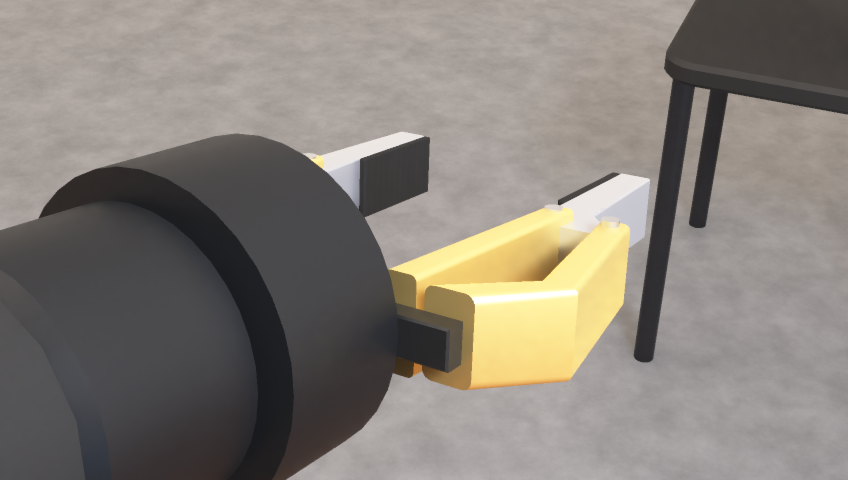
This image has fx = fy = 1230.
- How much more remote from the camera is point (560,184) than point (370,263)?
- Relative to point (370,263), point (560,184) is further back by 74.1 inches.
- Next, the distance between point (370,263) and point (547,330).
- Taking depth into account, point (370,263) and point (547,330) are 1.6 inches apart.
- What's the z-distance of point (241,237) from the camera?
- From the lens, point (241,237) is about 8.7 inches away.
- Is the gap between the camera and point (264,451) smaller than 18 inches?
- yes
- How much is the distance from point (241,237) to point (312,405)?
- Straight-line distance, point (241,237) to point (312,405): 1.4 inches.
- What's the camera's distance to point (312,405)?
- The distance from the camera to point (312,405) is 9.0 inches.
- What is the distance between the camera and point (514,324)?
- The camera depth at point (514,324) is 9.8 inches.
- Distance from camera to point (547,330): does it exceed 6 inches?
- yes
